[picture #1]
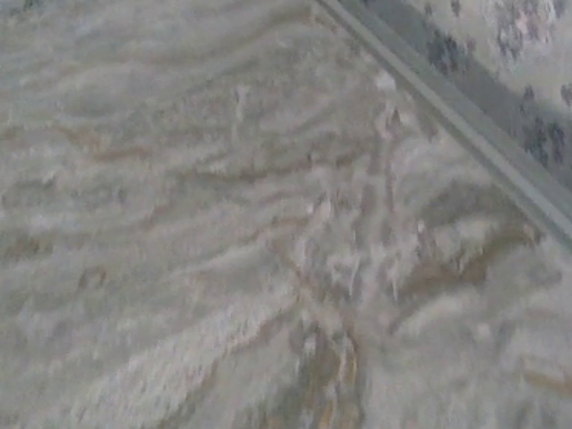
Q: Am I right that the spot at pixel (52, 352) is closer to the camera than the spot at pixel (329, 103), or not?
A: Yes.
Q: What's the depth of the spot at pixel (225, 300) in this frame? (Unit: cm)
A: Approx. 30.8 cm.
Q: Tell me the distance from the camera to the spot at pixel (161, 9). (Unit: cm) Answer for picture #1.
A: Approx. 47.4 cm.
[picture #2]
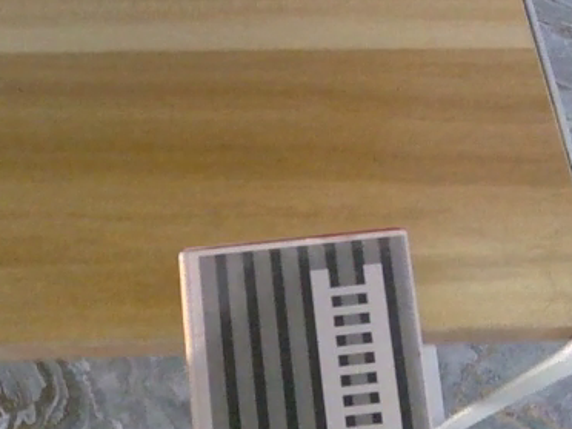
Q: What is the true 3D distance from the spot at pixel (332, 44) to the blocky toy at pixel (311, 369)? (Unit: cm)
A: Approx. 11.5 cm.
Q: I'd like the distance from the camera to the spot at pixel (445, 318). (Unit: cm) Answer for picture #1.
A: Approx. 30.0 cm.
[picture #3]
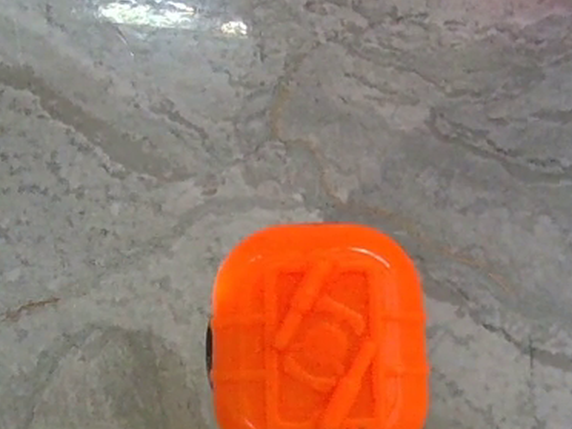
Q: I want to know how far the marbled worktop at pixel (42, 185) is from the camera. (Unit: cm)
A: Approx. 11.3 cm.
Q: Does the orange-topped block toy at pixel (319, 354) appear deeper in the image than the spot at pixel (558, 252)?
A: No.
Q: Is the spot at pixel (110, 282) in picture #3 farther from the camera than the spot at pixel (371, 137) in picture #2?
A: No.
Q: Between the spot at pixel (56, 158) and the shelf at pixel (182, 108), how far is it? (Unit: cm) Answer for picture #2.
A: Approx. 3.2 cm.
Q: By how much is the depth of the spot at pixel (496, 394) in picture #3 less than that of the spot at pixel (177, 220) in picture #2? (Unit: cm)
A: 4.0 cm.
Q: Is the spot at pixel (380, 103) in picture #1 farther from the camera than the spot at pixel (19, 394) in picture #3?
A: Yes.
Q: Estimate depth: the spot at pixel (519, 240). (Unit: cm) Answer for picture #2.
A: Approx. 13.5 cm.
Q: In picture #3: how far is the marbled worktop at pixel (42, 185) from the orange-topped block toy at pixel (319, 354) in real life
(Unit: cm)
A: Approx. 6.7 cm.
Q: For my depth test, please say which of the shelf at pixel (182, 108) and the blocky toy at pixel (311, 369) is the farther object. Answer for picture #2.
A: The shelf.
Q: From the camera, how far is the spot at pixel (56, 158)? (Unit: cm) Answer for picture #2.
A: Approx. 14.4 cm.
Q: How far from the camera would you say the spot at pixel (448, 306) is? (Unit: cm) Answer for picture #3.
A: Approx. 10.1 cm.
